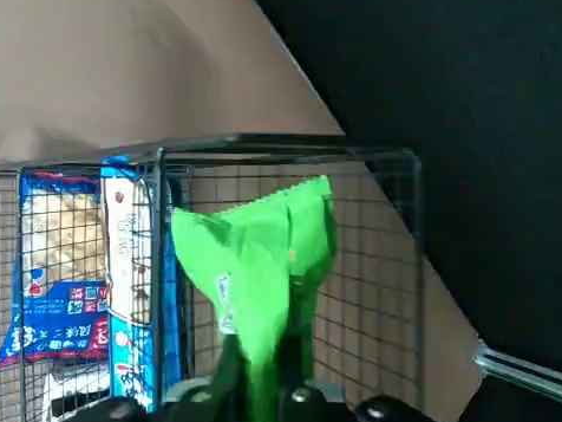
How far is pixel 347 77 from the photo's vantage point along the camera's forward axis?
648 mm

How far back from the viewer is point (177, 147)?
24.2cm

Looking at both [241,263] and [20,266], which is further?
[20,266]

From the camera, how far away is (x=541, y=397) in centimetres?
82.6

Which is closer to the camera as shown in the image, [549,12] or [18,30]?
[549,12]

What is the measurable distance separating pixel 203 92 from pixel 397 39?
10.00 inches

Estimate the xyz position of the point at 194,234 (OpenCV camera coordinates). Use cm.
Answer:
(-2.8, 0.8, 15.0)

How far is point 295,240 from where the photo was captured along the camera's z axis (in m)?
0.143

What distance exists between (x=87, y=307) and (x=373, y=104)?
0.453 m

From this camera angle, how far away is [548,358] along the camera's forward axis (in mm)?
812

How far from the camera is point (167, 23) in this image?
57.1 cm

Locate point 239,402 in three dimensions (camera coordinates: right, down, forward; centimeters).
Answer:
(-1.1, 5.1, 12.4)

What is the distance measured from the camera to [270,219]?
149 millimetres

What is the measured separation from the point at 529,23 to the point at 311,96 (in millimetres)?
329

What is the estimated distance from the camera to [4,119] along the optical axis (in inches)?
19.18

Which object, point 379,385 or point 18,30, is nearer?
point 18,30

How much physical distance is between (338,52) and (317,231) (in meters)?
0.532

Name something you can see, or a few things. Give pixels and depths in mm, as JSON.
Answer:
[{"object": "green chips packet", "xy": [256, 263], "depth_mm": 139}]
